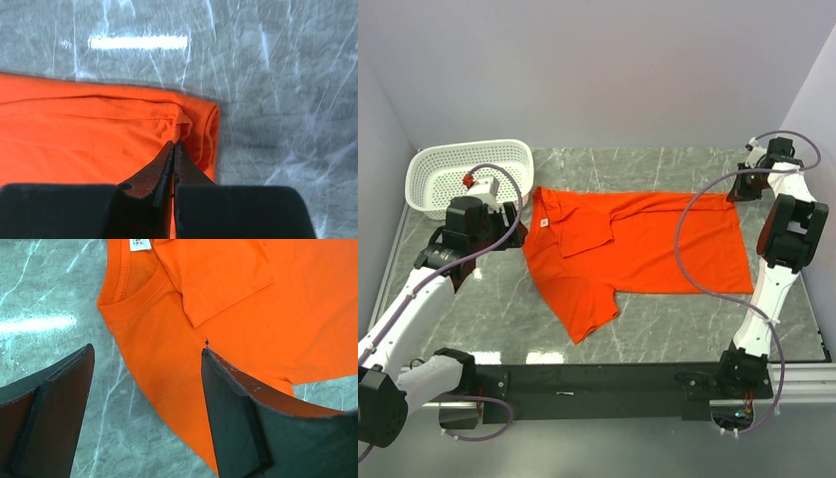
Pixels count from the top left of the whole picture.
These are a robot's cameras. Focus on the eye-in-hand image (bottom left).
[request] right shift needed to reach the white neck label at (138, 240)?
[reply] no
[request] Give me the range from the camera to the white neck label at (138, 240). Round it. Say it as you would aloud.
[reply] thirty-two centimetres
